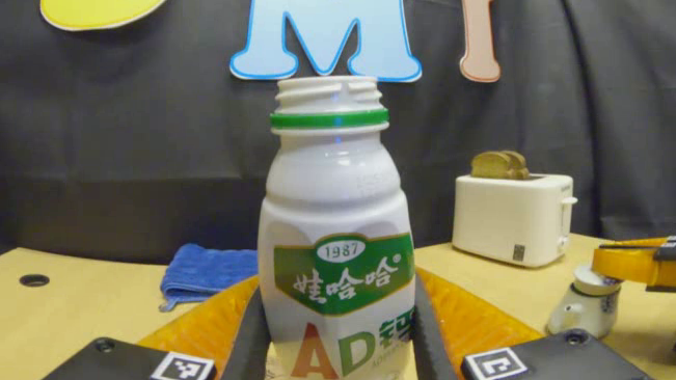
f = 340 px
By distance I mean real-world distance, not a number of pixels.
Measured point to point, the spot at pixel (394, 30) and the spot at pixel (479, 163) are 13.7 in apart.
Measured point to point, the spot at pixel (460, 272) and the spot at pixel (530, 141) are 19.4 in apart.
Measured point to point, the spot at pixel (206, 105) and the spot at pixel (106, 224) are 11.7 in apart.
